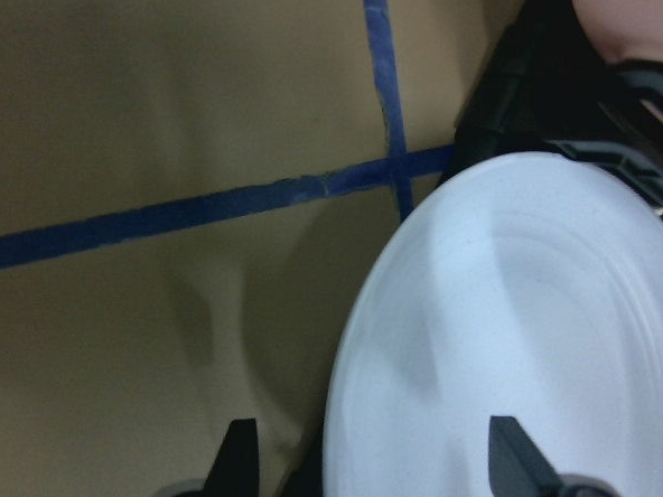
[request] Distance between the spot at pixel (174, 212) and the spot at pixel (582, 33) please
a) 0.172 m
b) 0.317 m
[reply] a) 0.172 m
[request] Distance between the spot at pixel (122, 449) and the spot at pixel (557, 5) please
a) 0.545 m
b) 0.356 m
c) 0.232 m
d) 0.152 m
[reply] c) 0.232 m
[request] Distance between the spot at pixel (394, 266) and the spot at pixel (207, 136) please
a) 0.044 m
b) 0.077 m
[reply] b) 0.077 m
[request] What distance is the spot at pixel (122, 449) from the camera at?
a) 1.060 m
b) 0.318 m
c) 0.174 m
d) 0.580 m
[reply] c) 0.174 m
